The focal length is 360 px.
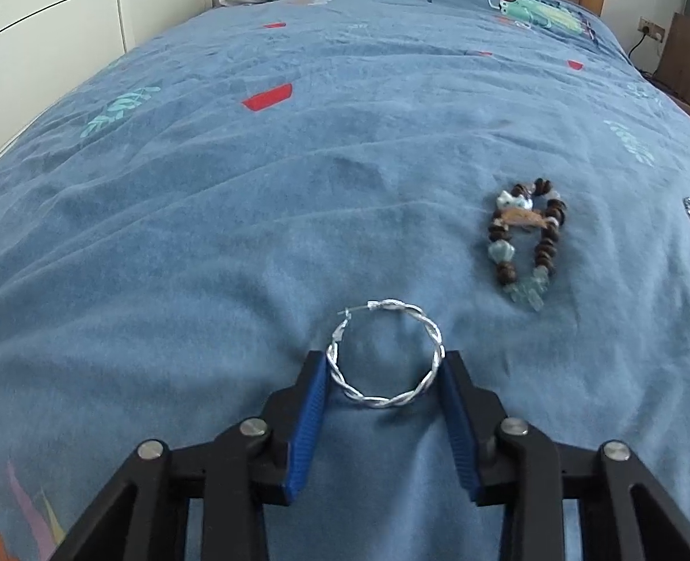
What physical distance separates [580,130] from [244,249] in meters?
0.291

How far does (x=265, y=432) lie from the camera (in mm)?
76

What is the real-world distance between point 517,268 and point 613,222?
0.086 m

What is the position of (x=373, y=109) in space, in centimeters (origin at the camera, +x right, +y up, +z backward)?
(1.7, 11.9, -22.6)

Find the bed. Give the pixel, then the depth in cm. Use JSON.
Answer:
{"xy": [331, 139], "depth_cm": 19.9}

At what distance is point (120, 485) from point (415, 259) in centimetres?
13.0

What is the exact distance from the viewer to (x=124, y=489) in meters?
0.054

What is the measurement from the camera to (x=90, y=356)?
4.47 inches

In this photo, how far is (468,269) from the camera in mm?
141

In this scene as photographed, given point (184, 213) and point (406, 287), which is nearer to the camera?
point (406, 287)

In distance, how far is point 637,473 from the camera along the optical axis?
4.8 cm

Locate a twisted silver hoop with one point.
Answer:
(386,355)

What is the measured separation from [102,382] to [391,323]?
0.377 ft

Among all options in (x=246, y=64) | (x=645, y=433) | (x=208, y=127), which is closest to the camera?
(x=645, y=433)

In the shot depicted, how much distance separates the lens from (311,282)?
5.42 inches

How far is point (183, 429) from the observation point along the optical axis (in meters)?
0.101

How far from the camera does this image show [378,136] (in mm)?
202

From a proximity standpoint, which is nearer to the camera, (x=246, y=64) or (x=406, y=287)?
(x=406, y=287)

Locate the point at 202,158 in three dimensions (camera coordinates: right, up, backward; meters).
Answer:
(-0.085, 0.070, -0.188)
